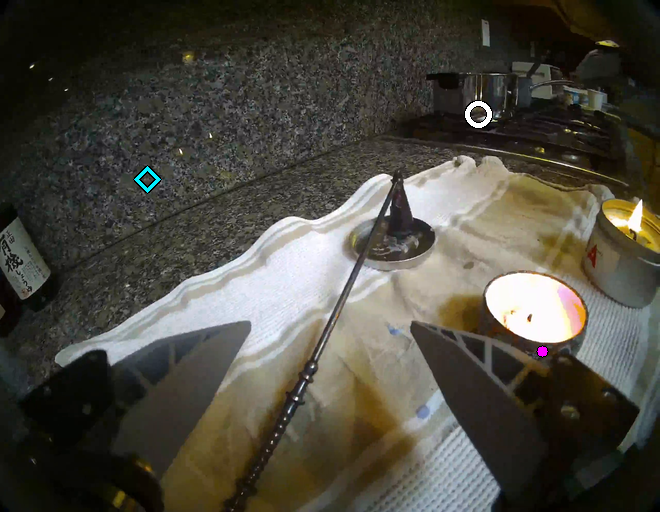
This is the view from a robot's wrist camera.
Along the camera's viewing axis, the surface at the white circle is 493 millimetres out.
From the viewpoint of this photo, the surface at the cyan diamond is 382 millimetres away.
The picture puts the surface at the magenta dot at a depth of 103 millimetres.
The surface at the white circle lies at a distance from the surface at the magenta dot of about 573 millimetres.
